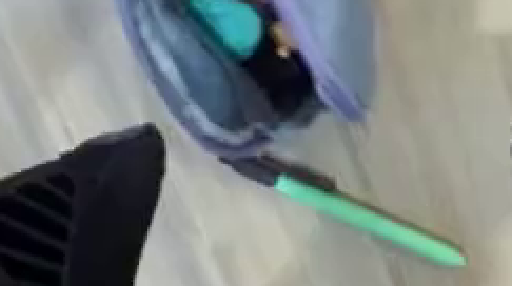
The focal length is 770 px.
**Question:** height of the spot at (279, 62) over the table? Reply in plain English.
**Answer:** Its height is 2.8 cm.

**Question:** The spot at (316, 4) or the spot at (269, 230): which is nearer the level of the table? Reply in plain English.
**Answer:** It's the spot at (269, 230).

